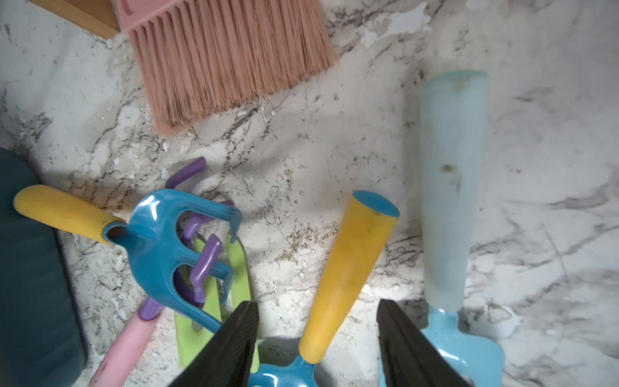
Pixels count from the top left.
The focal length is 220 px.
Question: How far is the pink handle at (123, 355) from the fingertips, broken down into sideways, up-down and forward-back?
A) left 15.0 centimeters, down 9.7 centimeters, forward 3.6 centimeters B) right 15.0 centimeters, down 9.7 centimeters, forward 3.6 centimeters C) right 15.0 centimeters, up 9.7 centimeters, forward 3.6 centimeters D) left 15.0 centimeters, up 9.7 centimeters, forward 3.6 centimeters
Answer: A)

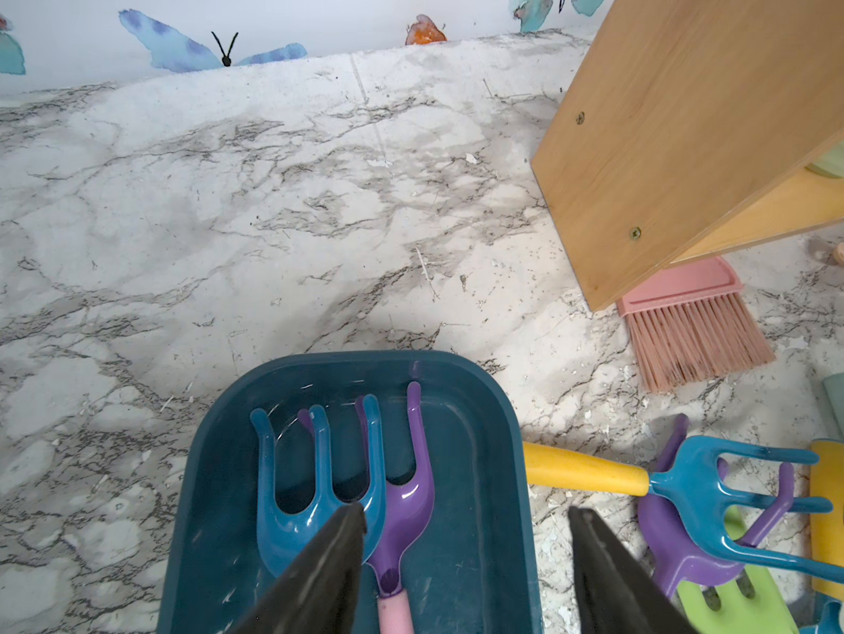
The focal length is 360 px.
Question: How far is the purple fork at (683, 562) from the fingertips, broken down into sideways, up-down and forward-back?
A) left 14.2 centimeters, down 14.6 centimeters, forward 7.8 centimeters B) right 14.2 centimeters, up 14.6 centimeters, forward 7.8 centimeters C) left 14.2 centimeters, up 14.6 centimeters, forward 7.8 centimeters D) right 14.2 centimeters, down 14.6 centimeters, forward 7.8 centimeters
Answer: D)

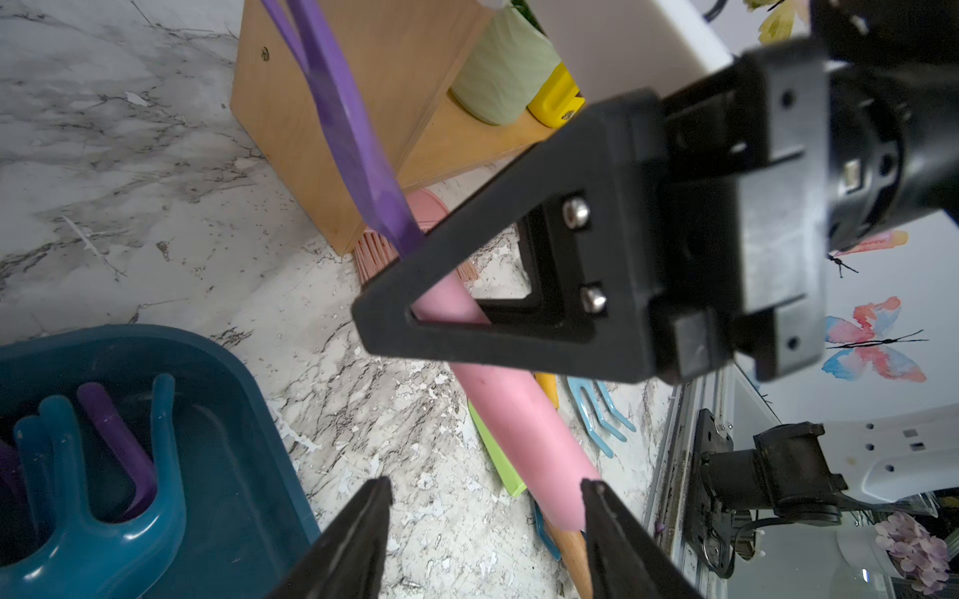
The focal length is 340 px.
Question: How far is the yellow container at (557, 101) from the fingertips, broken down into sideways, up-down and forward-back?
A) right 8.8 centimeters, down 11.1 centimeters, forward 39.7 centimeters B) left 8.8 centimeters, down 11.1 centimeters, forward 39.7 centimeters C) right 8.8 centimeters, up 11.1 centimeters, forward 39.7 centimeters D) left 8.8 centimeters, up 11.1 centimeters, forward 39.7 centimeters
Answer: C)

